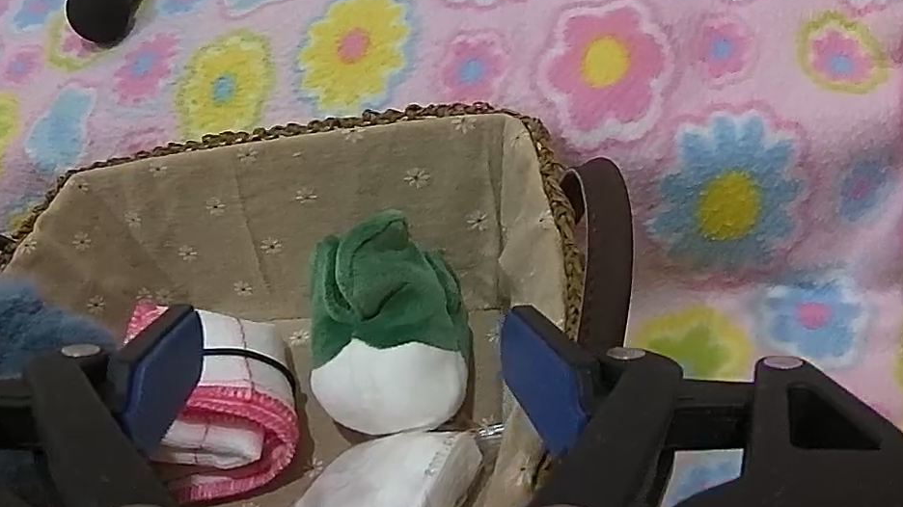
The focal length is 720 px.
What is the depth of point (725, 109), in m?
0.26
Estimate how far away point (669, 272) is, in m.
0.27
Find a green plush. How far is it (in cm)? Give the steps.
Location: (388, 314)
Edge pixels: (388, 210), (392, 432)
Span in pixels = √((392 − 388)² + (432 − 210)²) = 222 px
True span ≈ 8.2 cm
Depth = focal length × true span / span in pixels = 720 × 8.2 / 222 = 26.6 cm
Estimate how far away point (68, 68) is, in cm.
39.4
